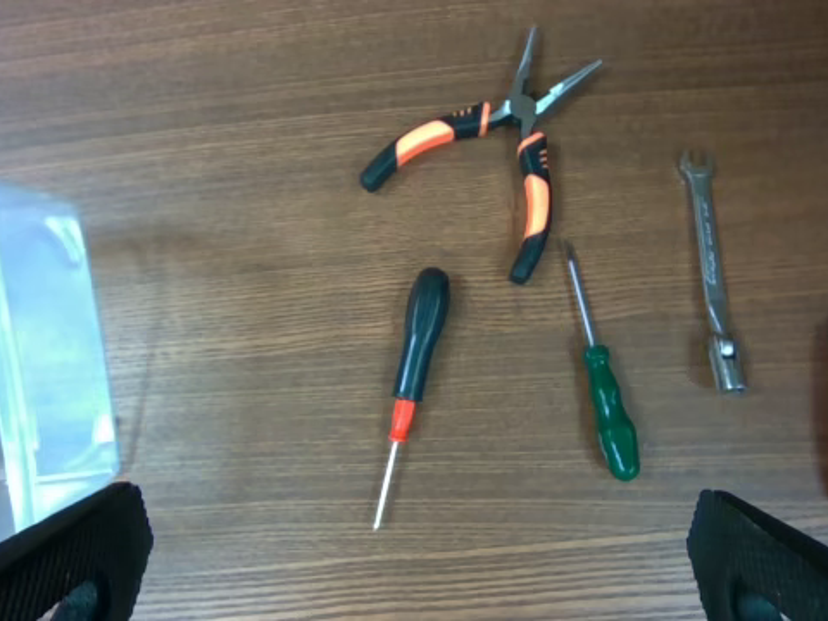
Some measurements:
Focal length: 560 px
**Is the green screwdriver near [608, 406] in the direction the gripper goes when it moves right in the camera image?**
yes

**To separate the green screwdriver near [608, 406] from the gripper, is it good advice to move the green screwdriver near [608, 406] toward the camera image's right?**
yes

